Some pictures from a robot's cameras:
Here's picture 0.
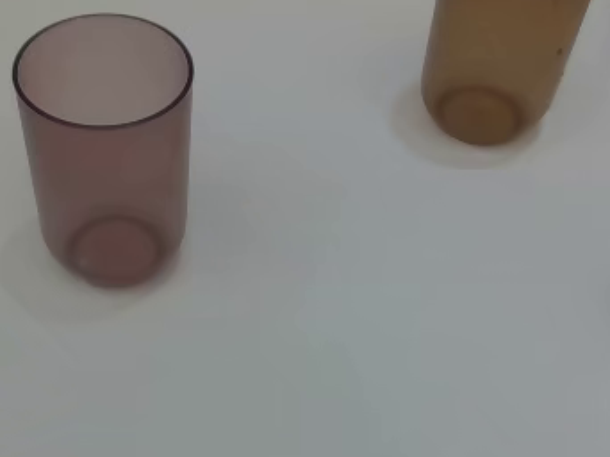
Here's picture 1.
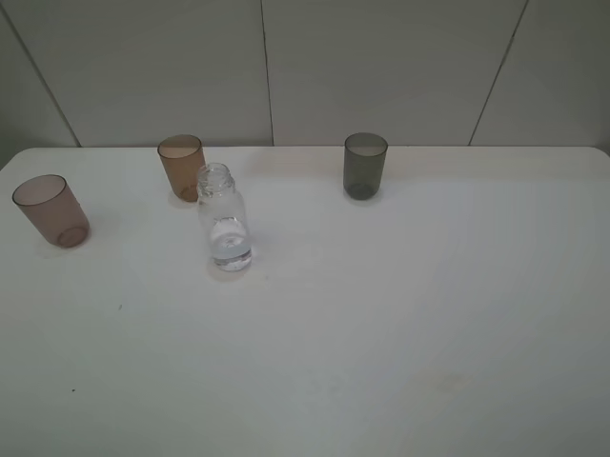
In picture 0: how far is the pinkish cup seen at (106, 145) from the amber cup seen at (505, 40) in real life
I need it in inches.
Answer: around 7.6 inches
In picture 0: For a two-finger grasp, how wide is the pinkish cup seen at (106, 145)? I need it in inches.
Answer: around 2.4 inches
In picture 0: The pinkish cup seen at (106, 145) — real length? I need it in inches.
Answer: around 4.1 inches
